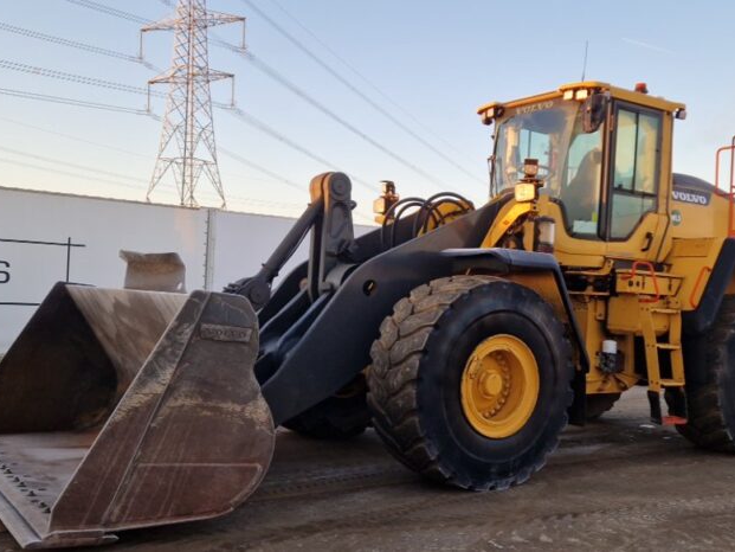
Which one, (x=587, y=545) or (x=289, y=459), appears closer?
(x=587, y=545)

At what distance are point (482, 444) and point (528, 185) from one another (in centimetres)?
188

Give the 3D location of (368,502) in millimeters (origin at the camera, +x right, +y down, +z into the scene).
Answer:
(8, 1283, 4441)

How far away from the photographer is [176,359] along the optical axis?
3.60 meters

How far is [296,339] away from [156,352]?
1.35 m

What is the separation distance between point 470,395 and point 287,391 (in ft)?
3.56

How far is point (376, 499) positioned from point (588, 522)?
3.90ft

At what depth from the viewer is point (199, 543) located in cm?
366

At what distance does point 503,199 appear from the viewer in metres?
5.83

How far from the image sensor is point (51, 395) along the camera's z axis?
5.37m

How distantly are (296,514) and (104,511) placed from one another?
1.12 m

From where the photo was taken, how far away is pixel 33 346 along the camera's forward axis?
5272 millimetres

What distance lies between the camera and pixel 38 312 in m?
5.24

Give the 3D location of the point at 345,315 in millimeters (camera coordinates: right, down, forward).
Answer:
(-134, 239, 4725)

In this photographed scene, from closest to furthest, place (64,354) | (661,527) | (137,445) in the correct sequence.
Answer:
1. (137,445)
2. (661,527)
3. (64,354)

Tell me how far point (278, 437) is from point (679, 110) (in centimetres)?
432

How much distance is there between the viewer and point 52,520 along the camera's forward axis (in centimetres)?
326

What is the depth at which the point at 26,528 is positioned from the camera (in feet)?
11.2

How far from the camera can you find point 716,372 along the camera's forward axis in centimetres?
591

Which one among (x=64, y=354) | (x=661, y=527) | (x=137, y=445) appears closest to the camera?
(x=137, y=445)

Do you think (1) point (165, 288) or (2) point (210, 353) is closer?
(2) point (210, 353)

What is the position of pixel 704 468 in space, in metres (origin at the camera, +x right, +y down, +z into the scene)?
(2.48, 1.41, 5.66)

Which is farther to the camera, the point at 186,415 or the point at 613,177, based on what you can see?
the point at 613,177
